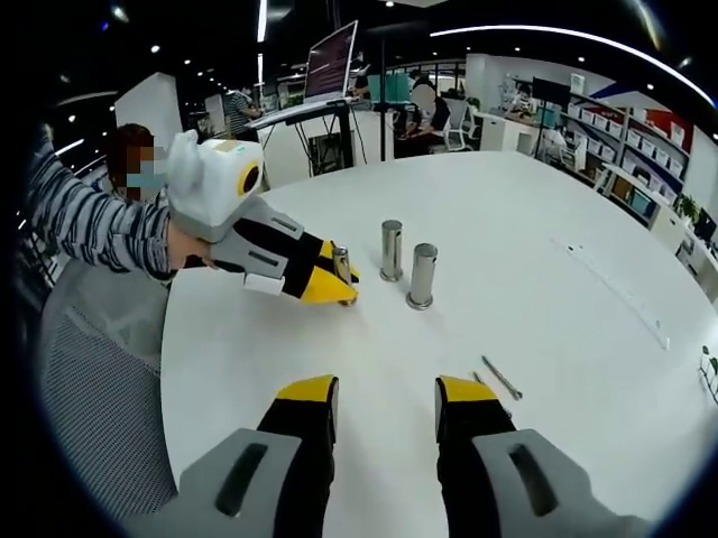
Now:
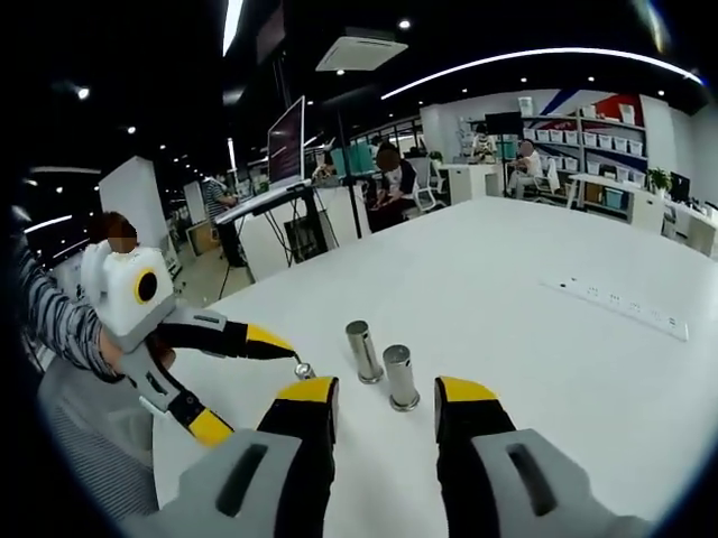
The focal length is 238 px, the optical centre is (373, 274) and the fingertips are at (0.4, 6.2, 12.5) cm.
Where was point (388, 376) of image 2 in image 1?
[412, 272]
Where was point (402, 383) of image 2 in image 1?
[421, 283]
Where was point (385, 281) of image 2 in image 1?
[410, 201]
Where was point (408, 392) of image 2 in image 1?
[424, 294]
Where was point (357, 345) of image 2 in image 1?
[388, 242]
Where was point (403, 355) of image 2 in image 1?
[431, 252]
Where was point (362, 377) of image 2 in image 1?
[384, 274]
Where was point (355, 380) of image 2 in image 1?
[376, 278]
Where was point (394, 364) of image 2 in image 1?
[423, 258]
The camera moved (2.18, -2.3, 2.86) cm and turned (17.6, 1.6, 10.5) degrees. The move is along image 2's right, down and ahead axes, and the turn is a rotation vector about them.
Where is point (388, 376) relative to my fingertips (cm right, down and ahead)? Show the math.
Same point in image 1: (412, 272)
Lens distortion: too large to triangulate
Depth by eye ≈ 16.4 cm
Right of the camera ≈ 1.1 cm
Down from the camera ≈ 7.5 cm
Offset = (right, down, depth) - fingertips = (1.1, 7.5, 16.4) - (0.4, 6.2, 12.5) = (0.7, 1.3, 3.9) cm
If I closed now, would that point be between the fingertips? no
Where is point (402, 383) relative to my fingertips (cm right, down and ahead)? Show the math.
Same point in image 1: (421, 283)
Lens distortion: too large to triangulate
Depth by eye ≈ 16.2 cm
Right of the camera ≈ 2.1 cm
Down from the camera ≈ 8.1 cm
Offset = (right, down, depth) - fingertips = (2.1, 8.1, 16.2) - (0.4, 6.2, 12.5) = (1.7, 1.9, 3.7) cm
If I closed now, would that point be between the fingertips? no
